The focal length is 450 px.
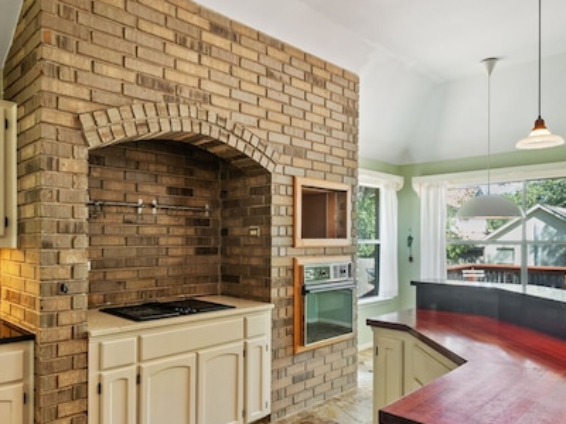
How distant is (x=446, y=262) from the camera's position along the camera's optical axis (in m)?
6.05

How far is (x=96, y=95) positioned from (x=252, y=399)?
225 centimetres

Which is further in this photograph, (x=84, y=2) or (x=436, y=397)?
(x=84, y=2)

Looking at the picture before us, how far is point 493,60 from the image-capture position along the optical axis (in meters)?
4.57

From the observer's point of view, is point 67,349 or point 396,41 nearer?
point 67,349

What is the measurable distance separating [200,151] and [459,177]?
3.63 m

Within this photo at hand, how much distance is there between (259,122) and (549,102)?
3300mm

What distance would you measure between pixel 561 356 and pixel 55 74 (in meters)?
2.76

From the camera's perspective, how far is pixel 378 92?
481 cm

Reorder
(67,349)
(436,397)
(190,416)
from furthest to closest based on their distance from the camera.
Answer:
(190,416) > (67,349) > (436,397)

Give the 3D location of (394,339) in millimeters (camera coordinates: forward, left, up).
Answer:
(2539, -622, -725)

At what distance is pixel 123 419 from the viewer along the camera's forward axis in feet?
8.04

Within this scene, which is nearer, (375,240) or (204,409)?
(204,409)

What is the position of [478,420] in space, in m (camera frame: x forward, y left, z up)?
(1.30, -0.56, -0.60)

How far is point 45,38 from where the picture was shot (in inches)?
89.6

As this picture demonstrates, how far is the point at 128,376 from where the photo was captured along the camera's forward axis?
247cm

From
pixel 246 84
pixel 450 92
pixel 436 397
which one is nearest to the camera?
pixel 436 397

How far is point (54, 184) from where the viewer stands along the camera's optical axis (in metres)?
2.27

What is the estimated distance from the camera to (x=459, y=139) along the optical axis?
18.8 ft

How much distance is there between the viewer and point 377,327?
261cm

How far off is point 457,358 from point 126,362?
173cm

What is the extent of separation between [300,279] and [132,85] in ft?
6.14

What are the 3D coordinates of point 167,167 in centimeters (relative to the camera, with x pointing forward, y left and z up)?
(347, 90, 34)
